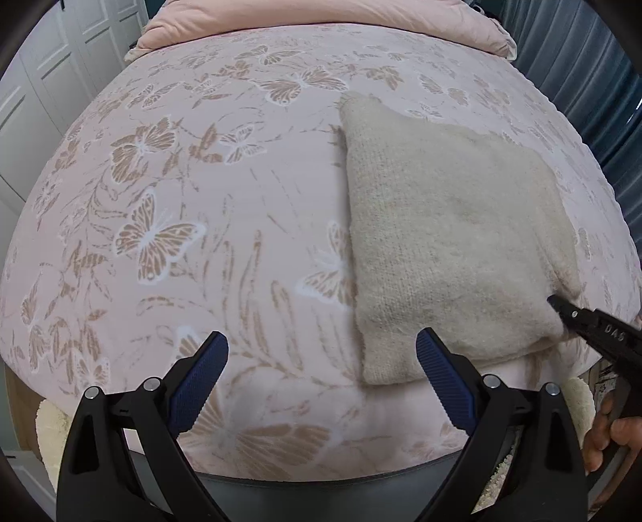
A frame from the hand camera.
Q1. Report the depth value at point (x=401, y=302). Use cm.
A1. 14.2

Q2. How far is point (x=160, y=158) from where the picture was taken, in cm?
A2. 25.1

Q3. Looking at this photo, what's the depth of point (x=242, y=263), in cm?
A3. 20.0

